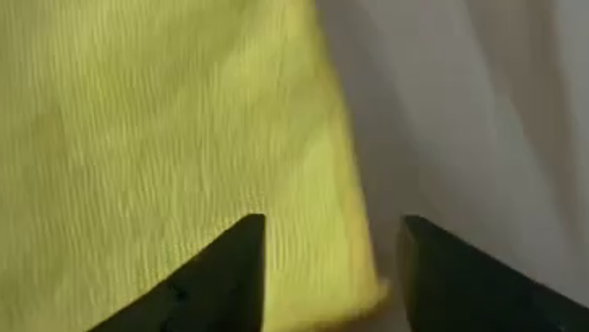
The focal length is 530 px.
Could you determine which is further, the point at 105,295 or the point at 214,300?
the point at 105,295

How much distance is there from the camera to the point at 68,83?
17.4 centimetres

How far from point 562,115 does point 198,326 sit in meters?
0.140

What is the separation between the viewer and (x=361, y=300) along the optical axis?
0.464 feet

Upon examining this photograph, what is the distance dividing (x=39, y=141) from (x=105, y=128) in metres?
0.023

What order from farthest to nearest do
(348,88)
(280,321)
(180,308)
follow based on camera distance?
(348,88), (280,321), (180,308)

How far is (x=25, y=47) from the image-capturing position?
0.591 ft

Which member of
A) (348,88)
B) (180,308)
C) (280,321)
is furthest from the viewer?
(348,88)

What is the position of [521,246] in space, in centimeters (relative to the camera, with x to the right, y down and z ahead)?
(6.6, 2.4, 15.4)

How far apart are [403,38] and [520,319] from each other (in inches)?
4.84

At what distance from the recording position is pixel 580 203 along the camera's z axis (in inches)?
6.06

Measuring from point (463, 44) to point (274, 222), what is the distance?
8.3 centimetres

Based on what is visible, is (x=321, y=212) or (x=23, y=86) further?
(x=23, y=86)

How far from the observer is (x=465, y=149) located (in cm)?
16.1

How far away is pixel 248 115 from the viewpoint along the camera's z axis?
16.2 centimetres

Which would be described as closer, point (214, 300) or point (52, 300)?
point (214, 300)

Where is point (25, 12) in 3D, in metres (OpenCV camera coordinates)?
(-0.095, -0.054, 0.182)

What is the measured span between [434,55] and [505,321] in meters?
0.118

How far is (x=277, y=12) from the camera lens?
0.537ft

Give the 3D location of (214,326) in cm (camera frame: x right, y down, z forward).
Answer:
(-0.9, 1.9, 6.1)

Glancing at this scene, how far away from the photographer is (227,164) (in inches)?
6.34

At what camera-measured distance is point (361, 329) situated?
0.154m
